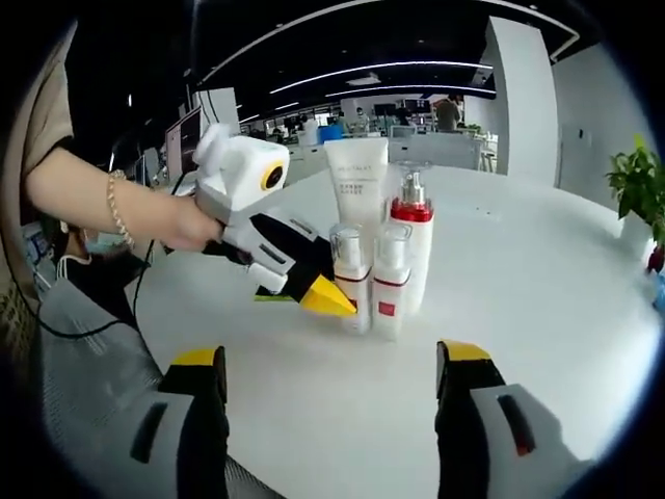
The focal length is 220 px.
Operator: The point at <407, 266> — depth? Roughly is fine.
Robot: It's 16 cm away.
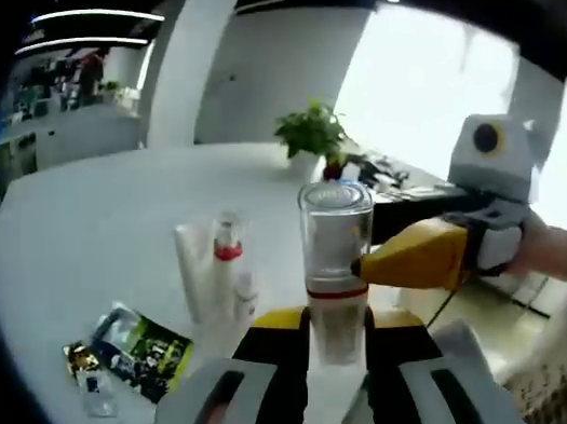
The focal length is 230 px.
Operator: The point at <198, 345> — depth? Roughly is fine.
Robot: It's 27 cm away.
